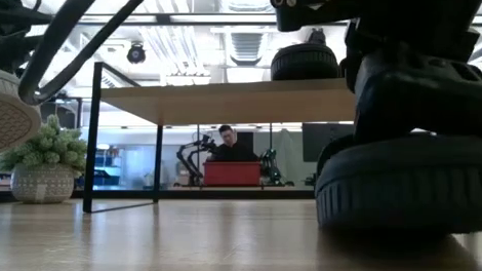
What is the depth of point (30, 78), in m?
0.438
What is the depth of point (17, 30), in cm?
43.6
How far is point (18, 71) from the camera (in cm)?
43.4
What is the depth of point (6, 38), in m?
0.425
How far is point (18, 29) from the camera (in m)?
0.437
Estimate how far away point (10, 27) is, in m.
0.427
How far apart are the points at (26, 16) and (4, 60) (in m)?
0.056
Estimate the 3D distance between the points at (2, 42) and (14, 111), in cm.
8.1
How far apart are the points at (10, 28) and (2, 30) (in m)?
0.011
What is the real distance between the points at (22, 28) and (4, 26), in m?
0.022
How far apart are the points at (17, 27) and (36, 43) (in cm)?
10.1
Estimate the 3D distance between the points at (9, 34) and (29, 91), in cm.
7.4
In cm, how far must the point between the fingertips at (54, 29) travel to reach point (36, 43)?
2.6
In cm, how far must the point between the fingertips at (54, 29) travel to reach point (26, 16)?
2.8
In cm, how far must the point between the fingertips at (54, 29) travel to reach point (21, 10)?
3.7
